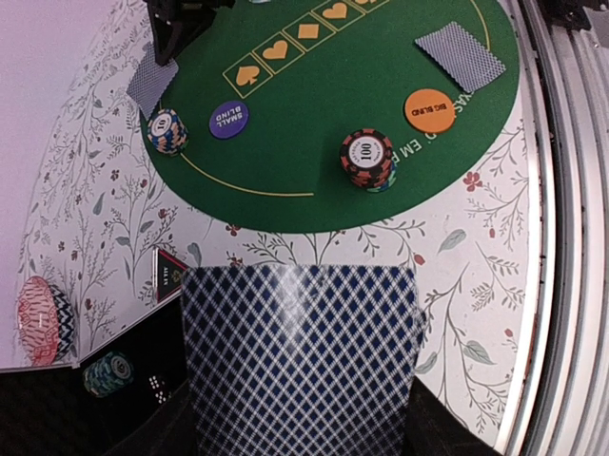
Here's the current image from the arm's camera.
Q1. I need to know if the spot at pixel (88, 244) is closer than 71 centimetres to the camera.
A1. Yep.

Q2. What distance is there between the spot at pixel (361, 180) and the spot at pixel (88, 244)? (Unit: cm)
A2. 35.4 centimetres.

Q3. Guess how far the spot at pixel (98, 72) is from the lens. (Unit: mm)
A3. 446 millimetres.

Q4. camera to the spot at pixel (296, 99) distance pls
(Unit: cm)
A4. 32.0 centimetres.

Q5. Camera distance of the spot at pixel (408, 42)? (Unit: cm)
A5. 30.1 centimetres.

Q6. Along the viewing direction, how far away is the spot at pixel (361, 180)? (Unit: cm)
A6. 24.7 centimetres.

